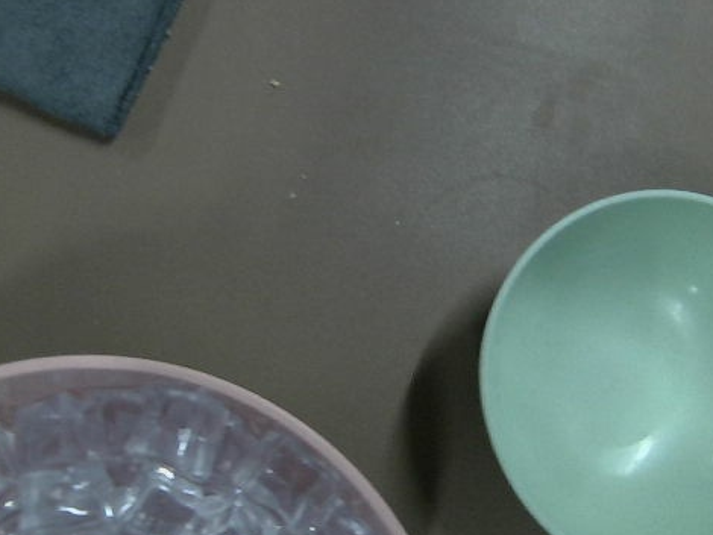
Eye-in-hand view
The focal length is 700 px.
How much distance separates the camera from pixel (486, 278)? ~30.2 cm.
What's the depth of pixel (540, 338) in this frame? ~28.8 cm.
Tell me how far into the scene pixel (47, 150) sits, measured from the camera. ~29.7 cm.
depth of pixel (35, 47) ~29.2 cm.
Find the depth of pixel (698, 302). ~28.8 cm.
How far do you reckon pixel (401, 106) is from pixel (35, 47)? ~15.5 cm.
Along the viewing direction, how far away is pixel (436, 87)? ~31.3 cm.
